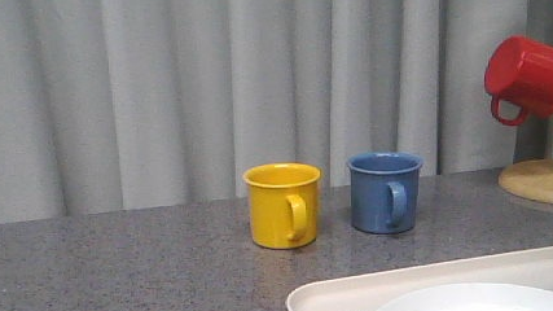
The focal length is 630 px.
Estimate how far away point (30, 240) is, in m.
0.69
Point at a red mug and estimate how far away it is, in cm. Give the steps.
Position in the image: (531, 74)
Edges: (516, 125), (541, 43)
Span in pixels = √((541 − 516)² + (125 − 43)²) = 86 px
Actual span ≈ 9.0 cm
Distance = focal length × actual span ÷ span in pixels = 630 × 9.0 ÷ 86 = 65.9 cm
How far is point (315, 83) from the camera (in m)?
0.79
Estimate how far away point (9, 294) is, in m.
0.57
